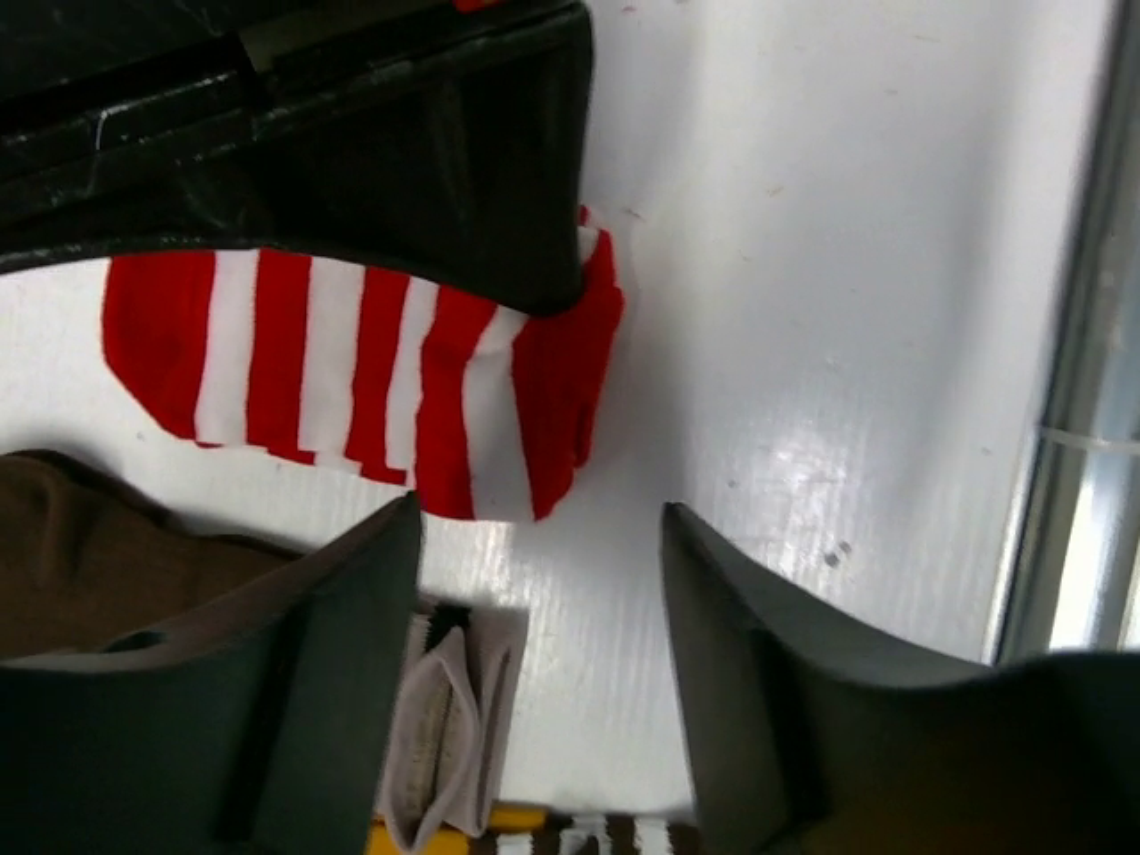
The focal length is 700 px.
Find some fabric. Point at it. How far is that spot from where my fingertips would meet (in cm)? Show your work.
Where the fingertips would meet: pixel (539, 515), depth ~ 14.9 cm
Fabric: pixel (382, 374), depth ~ 19.9 cm
Ahead = object depth - fingertip depth = 19.9 - 14.9 = 5.0 cm
Right of the fingertips ~ -4.7 cm
Down from the fingertips ~ -3.4 cm
Straight-line distance = sqrt(ahead**2 + right**2 + down**2) = sqrt(5.0**2 + (-4.7)**2 + (-3.4)**2) = 7.7 cm
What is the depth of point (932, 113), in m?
0.18
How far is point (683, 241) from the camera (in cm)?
19.4
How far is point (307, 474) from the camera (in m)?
0.22
